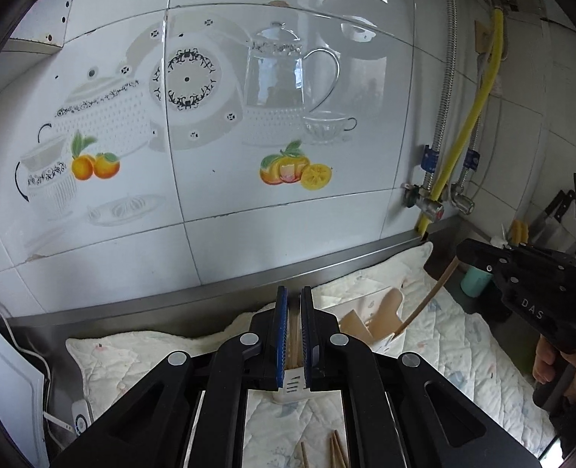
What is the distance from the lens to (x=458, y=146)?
12.55 inches

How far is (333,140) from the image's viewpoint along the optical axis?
279 millimetres

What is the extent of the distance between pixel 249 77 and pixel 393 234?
386mm

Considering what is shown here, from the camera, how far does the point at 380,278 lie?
1.409ft

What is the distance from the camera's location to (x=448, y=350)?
1.062 feet

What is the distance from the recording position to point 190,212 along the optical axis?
260 millimetres

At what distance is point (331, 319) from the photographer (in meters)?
0.094

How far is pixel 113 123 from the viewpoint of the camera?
16.7 centimetres

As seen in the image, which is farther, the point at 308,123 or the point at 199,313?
the point at 199,313

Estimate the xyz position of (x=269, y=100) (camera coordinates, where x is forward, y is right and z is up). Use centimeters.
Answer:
(22.2, -2.1, 14.4)

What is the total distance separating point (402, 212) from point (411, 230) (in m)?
0.074

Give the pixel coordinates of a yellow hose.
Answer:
(478, 103)

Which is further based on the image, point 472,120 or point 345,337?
point 472,120

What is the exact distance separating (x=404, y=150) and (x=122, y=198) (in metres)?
0.408

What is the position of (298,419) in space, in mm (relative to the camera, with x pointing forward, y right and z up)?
(255, 12, -263)

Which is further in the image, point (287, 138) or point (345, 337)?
point (287, 138)

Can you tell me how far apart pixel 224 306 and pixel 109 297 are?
0.186 meters

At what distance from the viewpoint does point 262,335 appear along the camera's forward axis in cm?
8.6
